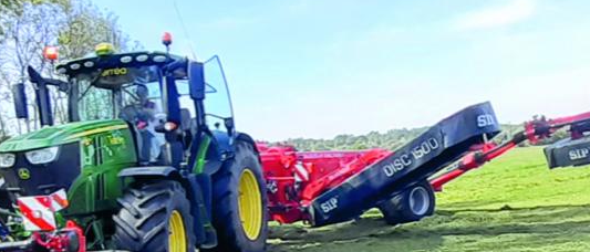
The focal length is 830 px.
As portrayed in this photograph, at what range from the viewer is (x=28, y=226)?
4265 millimetres

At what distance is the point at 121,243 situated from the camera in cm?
540

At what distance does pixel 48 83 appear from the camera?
731cm

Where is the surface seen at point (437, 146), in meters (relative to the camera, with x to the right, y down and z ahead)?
(1.67, 0.24, 9.94)

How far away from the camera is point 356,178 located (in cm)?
1008

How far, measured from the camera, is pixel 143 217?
17.9 ft

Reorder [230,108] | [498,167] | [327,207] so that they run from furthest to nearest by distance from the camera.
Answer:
[498,167] > [327,207] > [230,108]

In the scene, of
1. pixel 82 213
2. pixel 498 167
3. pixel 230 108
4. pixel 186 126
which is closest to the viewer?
pixel 82 213

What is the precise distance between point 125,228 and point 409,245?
363 centimetres

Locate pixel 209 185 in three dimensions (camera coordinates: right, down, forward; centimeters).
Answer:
(-74, 51, 714)

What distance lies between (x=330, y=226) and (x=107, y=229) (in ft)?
17.9

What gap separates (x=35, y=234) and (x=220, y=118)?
368 cm

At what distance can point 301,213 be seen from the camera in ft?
32.6

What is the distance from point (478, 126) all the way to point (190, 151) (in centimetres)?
397

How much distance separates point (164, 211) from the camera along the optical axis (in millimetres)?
5585

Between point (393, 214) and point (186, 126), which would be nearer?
point (186, 126)

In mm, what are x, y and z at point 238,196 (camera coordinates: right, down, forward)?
(-513, 634, 7427)

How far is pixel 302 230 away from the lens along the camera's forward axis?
1095 cm

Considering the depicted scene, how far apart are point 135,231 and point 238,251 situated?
2035mm

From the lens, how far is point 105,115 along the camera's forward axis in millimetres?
7026

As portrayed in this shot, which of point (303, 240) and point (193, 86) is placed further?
point (303, 240)

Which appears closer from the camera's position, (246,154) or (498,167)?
(246,154)

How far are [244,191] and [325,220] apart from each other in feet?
7.15
